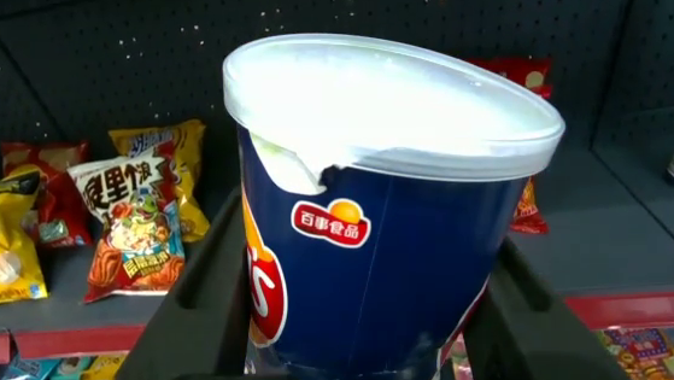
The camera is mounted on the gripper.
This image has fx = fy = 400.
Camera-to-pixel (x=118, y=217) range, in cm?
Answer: Roughly 51.5cm
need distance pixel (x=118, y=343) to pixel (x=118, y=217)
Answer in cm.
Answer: Roughly 16.8cm
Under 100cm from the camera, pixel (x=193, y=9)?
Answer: Yep
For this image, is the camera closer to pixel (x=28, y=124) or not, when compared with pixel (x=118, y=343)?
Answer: Nope
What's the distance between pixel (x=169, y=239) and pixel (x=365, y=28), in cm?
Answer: Roughly 40.3cm
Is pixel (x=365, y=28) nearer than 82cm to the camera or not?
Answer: Yep
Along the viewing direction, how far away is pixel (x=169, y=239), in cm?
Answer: Roughly 53.5cm
